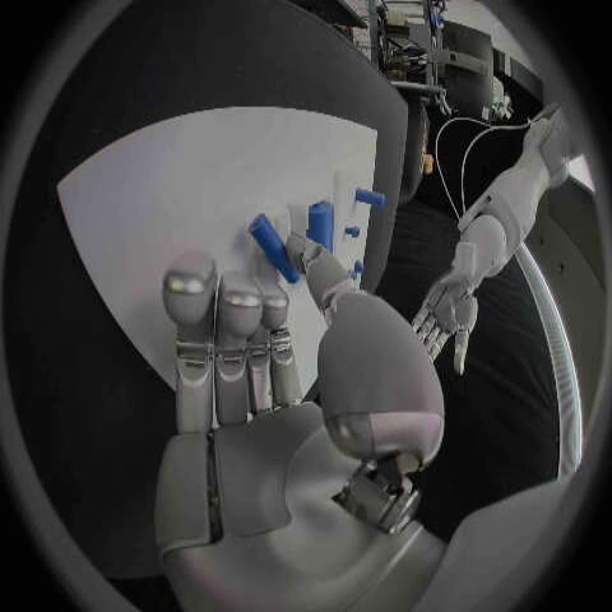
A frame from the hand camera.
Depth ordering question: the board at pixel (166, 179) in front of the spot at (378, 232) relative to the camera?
Yes.
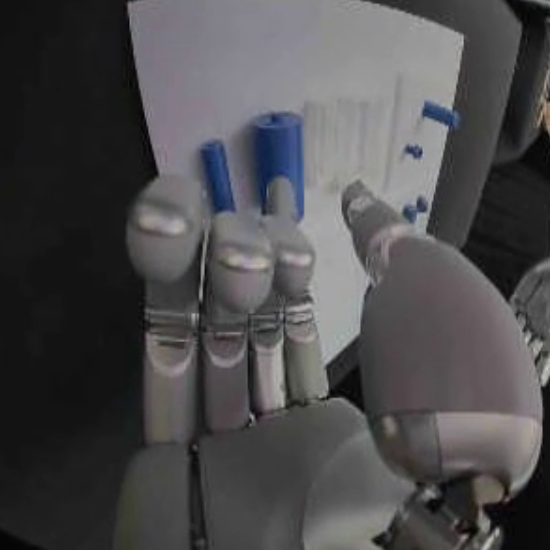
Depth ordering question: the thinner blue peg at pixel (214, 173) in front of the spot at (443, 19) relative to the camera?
Yes.
